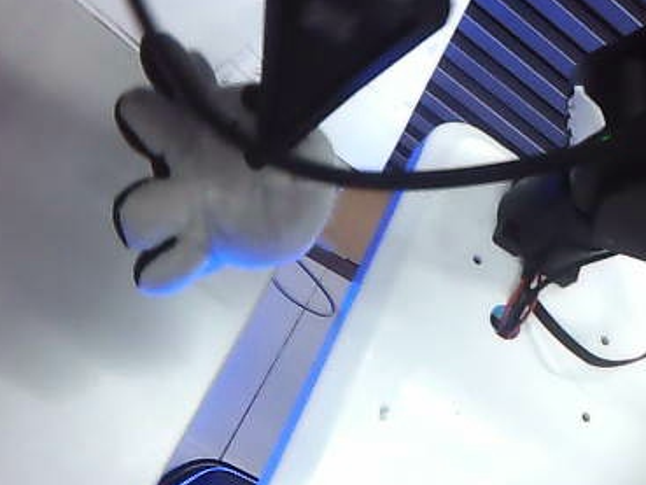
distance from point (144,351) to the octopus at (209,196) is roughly 108 millimeters
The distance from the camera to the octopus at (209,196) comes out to 267 millimeters.
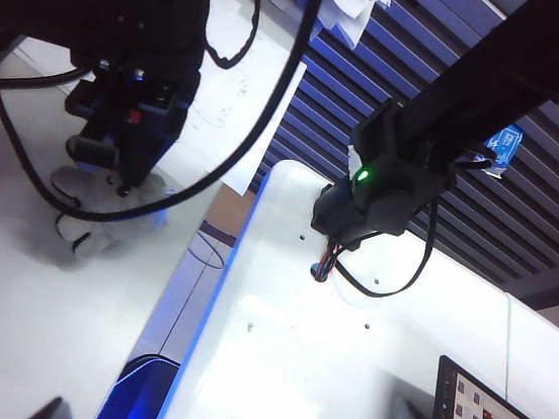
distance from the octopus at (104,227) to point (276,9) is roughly 378 millimeters
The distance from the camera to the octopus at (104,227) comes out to 317 millimeters.
